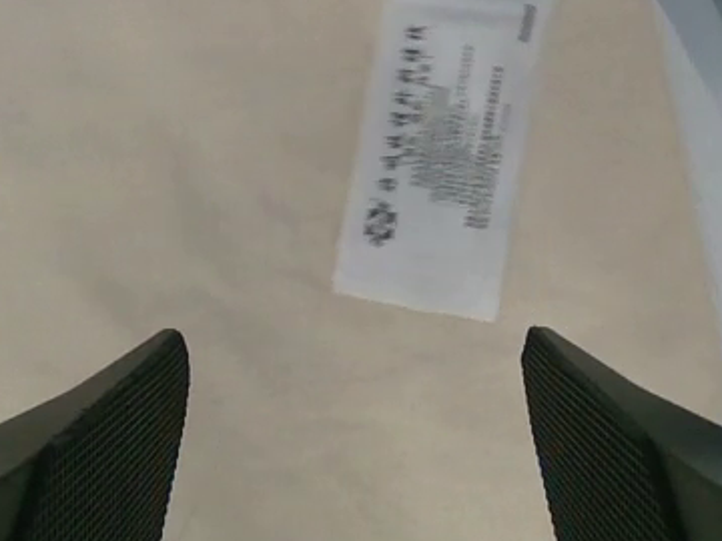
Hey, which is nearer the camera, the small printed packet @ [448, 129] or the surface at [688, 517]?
the surface at [688, 517]
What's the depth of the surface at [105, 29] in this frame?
~28.6 centimetres
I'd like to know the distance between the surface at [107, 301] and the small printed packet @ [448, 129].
~14.1 centimetres
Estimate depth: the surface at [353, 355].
~28.6 centimetres
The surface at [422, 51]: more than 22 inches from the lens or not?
no
